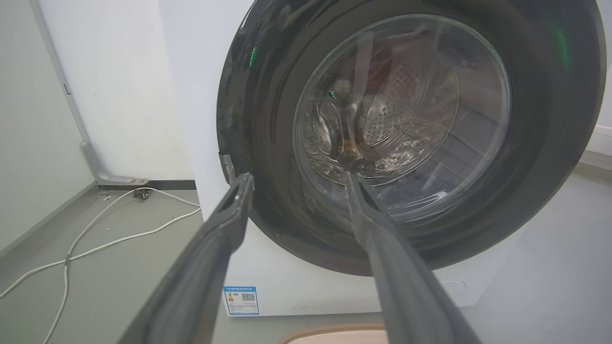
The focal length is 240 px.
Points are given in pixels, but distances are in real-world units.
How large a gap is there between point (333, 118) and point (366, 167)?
11.7 centimetres

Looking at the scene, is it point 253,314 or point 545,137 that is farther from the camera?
point 253,314

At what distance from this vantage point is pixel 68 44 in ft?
2.65

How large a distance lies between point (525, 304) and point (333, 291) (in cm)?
55.5

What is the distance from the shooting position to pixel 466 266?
0.51 meters

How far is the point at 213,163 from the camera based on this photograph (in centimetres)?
36.6

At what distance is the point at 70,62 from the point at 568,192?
7.257 feet

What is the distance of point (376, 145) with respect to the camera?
1.402 ft

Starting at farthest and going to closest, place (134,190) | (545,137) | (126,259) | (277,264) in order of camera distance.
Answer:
(134,190) > (126,259) > (277,264) > (545,137)

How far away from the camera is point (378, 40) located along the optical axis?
11.87 inches

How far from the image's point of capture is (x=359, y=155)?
0.43 m

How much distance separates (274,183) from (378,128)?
20.5cm

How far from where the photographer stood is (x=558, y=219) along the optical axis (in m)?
0.90

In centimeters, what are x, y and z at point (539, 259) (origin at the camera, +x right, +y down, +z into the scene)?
(77.7, 32.0, 74.1)

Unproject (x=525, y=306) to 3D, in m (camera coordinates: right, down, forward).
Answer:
(0.601, 0.392, 0.605)

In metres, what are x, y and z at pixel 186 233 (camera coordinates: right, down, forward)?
(-0.472, 0.277, 0.915)

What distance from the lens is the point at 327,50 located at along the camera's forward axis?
0.953ft

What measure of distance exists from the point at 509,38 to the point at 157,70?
1.03 meters

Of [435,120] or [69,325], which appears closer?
[435,120]

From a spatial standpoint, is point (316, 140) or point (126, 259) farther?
point (126, 259)

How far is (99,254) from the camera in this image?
82.3 centimetres

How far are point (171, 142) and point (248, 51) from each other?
3.080ft

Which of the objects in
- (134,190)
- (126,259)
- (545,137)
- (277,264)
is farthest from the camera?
(134,190)
